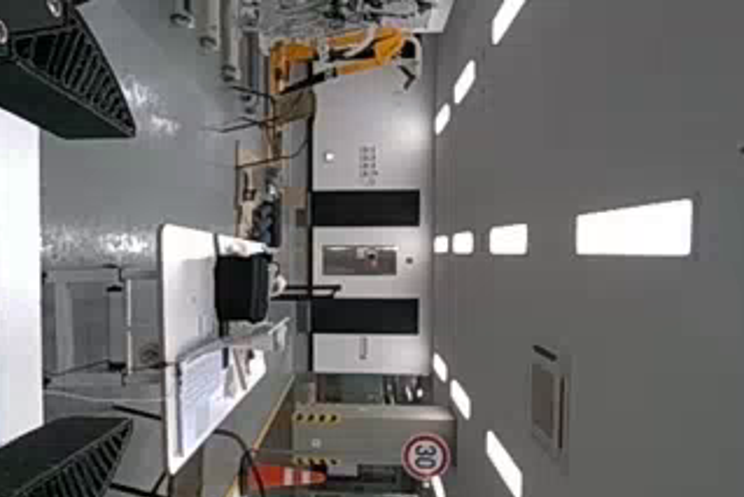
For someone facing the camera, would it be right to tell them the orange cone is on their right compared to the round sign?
yes

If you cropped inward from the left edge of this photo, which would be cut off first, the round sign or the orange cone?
the orange cone

